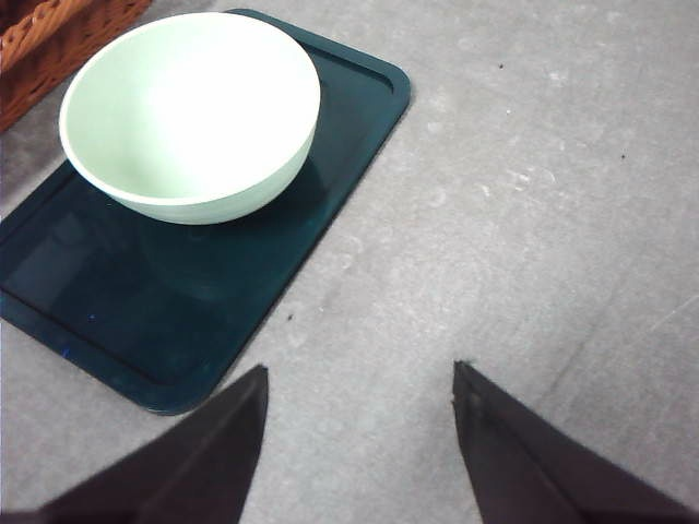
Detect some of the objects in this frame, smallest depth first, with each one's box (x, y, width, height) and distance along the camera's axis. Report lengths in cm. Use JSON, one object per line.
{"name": "dark green tray", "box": [0, 10, 410, 404], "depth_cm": 26.7}
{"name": "brown wicker basket", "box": [0, 0, 152, 132], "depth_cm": 28.8}
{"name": "light green bowl", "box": [59, 13, 261, 211], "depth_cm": 31.5}

